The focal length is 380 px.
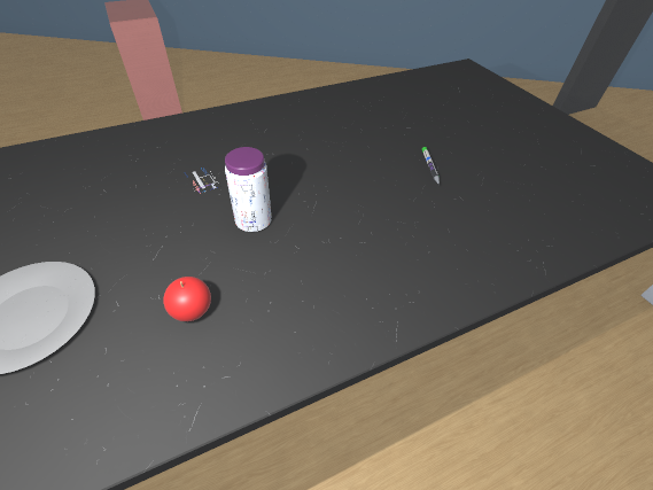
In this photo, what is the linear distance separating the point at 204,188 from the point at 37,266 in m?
0.324

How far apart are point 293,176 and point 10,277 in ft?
1.764

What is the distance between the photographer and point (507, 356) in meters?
1.279

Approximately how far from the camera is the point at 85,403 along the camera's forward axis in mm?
490

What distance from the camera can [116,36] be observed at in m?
1.783

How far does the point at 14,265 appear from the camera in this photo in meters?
0.636

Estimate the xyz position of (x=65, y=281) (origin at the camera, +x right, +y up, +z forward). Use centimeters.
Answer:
(-42.7, -6.0, 60.6)

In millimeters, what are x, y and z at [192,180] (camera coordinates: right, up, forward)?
(-291, 139, 806)

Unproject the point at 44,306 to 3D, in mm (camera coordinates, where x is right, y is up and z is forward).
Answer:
(-443, -97, 579)

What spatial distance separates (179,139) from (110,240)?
34.2 cm

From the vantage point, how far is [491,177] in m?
0.853

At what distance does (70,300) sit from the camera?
0.588m

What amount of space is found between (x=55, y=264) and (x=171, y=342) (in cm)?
26.2

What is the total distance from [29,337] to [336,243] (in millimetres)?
501

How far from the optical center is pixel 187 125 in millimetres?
957

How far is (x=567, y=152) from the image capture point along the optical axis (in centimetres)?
93.2

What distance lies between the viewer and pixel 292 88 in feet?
8.323

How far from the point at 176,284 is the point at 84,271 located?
19.2 cm
